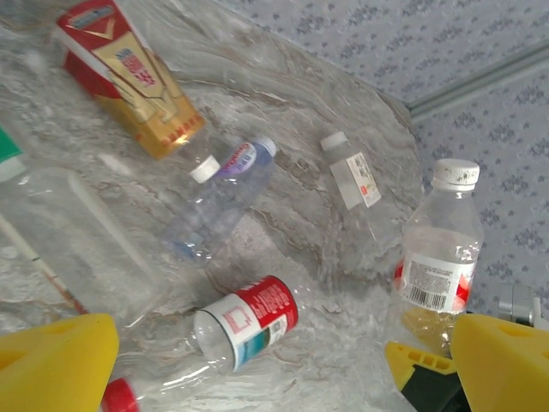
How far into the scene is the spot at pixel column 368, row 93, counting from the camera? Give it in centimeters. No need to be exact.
70cm
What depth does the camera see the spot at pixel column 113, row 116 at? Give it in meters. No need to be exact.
0.32m
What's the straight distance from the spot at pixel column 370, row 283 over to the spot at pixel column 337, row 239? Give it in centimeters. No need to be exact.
10cm
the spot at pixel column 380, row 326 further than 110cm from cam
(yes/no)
No
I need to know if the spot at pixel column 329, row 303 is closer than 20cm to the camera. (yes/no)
No
